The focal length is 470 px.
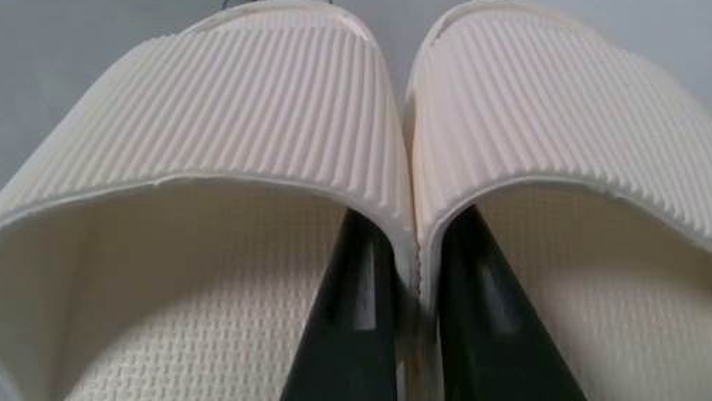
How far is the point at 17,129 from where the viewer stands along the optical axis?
1.462 m

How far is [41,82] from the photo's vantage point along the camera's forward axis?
154.2 cm

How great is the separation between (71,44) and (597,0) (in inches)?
68.83

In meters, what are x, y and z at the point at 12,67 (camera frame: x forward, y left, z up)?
(1.587, 1.139, 0.442)

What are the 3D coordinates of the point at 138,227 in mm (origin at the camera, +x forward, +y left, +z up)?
(134, 62, -8)

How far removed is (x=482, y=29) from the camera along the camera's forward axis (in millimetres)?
140

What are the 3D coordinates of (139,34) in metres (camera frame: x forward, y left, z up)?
(1.608, 0.731, 0.562)

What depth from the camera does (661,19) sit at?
0.337 metres

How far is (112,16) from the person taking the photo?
5.457ft

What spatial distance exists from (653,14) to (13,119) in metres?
1.722

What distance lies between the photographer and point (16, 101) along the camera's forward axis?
1515 mm

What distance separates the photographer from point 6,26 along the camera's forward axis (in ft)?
5.522

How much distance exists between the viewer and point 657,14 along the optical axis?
34.0 cm

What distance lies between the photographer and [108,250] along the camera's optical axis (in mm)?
130
